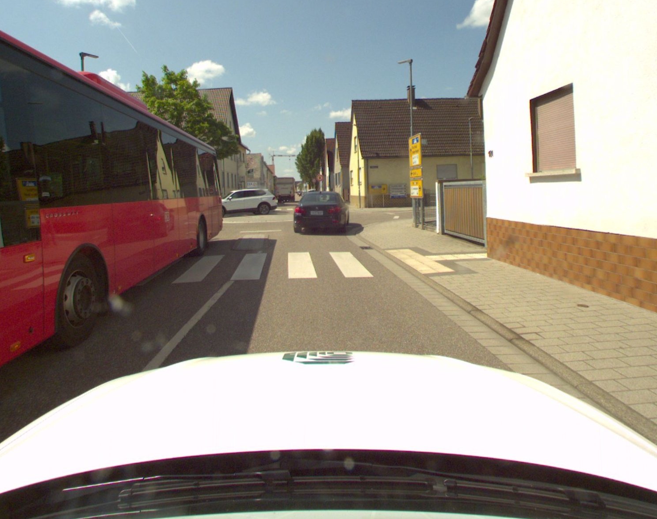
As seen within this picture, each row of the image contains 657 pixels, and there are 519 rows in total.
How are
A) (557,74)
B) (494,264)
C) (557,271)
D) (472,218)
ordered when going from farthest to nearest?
(472,218) → (494,264) → (557,271) → (557,74)

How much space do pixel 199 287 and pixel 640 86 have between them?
21.3ft

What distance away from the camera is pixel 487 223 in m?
10.2

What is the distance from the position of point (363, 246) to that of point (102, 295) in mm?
7604

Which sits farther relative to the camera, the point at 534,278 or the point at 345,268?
the point at 345,268

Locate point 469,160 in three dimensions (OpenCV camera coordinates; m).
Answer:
(10.82, -7.59, 32.75)

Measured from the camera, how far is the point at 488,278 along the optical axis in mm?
7120

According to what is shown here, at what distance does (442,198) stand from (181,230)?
8.22 metres

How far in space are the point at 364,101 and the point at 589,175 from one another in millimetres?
31598

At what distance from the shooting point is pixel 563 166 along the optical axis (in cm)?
639

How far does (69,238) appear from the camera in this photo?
416cm

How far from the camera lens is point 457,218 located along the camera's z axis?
1229 cm

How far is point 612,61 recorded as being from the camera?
5.08m

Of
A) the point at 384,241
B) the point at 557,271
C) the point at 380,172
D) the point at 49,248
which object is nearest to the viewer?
the point at 49,248

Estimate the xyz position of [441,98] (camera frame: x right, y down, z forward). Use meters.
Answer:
(9.65, -13.70, 35.53)

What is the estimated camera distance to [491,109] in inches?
323

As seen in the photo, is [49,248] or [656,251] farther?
[656,251]

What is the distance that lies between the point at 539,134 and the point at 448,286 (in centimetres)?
290

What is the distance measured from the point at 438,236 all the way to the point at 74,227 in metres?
10.4

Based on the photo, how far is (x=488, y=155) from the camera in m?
8.56

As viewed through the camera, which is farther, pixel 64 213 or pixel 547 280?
pixel 547 280

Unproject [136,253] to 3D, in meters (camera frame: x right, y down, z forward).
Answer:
(-2.70, -0.10, 6.00)

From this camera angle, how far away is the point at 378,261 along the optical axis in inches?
365
